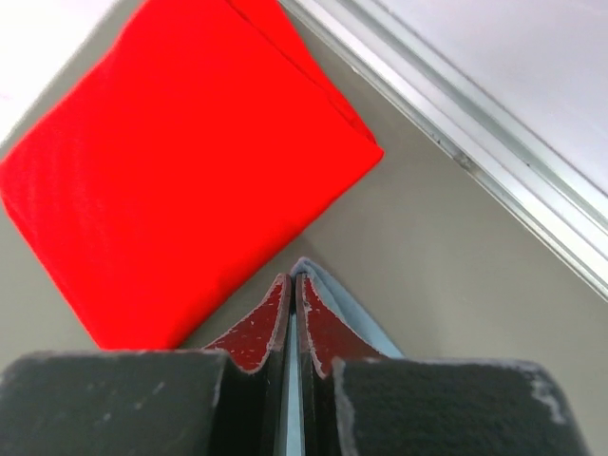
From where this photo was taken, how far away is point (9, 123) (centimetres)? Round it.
33 centimetres
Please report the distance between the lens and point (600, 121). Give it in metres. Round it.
0.19 metres
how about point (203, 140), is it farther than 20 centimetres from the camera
yes
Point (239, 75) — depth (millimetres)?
252 millimetres
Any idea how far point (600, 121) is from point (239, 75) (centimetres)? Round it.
21 centimetres
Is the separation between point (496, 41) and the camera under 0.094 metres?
no
